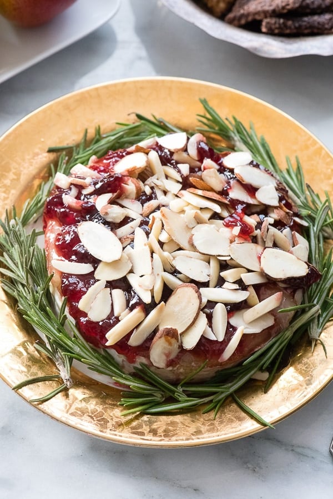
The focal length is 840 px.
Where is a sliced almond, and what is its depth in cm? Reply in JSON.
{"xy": [181, 307], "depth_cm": 35.1}
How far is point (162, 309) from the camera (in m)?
0.350
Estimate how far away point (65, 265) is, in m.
0.363
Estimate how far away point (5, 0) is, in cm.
46.8
